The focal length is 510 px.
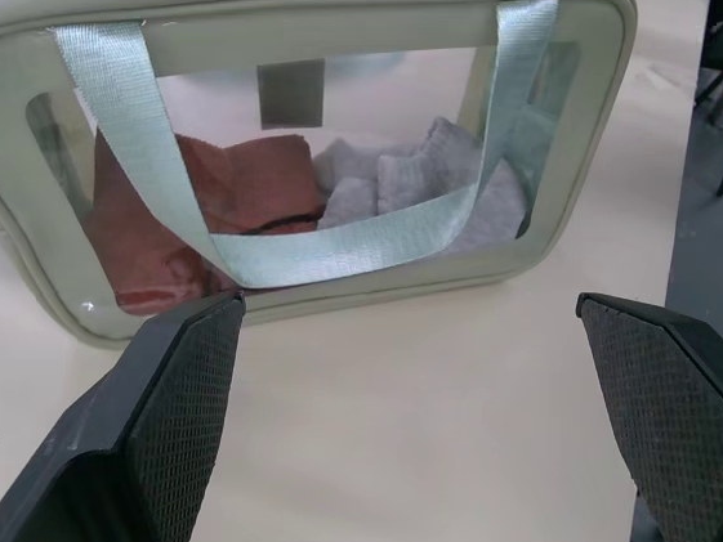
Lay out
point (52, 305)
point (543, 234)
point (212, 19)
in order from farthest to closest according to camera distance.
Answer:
point (543, 234) → point (52, 305) → point (212, 19)

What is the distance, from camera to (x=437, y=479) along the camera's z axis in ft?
0.675

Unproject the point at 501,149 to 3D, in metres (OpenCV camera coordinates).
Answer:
(0.057, -0.049, 0.206)

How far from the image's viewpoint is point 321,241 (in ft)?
0.719

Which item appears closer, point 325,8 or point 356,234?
point 325,8

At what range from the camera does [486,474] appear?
0.684ft

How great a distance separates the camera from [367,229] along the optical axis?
0.223 m

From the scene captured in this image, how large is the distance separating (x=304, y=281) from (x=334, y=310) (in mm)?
49

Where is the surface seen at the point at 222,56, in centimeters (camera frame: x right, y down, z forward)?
(-4.4, -6.8, 16.2)

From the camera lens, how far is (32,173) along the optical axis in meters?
0.173

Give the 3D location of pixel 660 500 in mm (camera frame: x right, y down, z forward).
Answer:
(44, 34, 74)

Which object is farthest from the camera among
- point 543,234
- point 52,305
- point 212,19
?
point 543,234

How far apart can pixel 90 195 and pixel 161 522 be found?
183mm

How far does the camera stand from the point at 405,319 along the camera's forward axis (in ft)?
0.855

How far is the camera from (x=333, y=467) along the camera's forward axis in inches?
8.12

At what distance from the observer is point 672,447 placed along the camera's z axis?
0.072 metres

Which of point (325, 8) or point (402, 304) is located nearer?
point (325, 8)

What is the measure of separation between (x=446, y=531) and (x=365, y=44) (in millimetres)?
181

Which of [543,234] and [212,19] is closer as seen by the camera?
[212,19]

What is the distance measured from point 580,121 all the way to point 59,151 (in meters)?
0.211

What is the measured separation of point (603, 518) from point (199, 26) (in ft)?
0.761

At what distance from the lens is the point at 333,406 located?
225 mm

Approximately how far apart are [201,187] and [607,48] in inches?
7.01
